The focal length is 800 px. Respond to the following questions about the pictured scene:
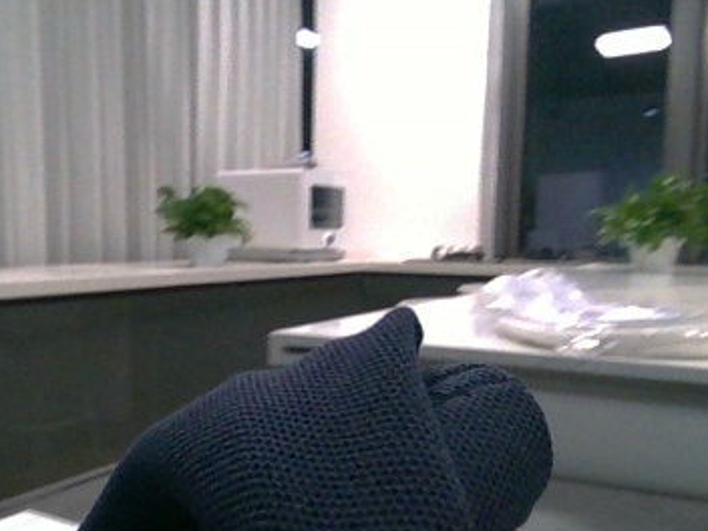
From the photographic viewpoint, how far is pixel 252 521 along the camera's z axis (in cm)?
6.7

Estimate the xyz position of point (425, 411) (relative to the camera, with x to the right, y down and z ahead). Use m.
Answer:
(0.007, 0.014, 0.076)

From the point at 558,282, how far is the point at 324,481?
1044 mm

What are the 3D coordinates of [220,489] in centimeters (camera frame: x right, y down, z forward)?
(-1.2, 2.0, 7.1)

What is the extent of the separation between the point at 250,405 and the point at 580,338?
844 mm

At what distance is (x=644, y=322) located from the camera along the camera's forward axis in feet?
2.931

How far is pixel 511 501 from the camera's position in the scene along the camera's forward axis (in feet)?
0.258

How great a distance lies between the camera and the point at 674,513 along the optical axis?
0.703 meters

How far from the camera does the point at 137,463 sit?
82mm

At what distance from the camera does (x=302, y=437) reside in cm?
7.3

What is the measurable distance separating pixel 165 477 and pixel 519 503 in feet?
0.116

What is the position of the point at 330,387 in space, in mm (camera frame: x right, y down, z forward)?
(-2, 12, 78)

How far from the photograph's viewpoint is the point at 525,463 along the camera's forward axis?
0.082 m

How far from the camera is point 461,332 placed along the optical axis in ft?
3.220

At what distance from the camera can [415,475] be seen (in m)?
0.070

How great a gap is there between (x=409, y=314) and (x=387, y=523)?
0.095ft
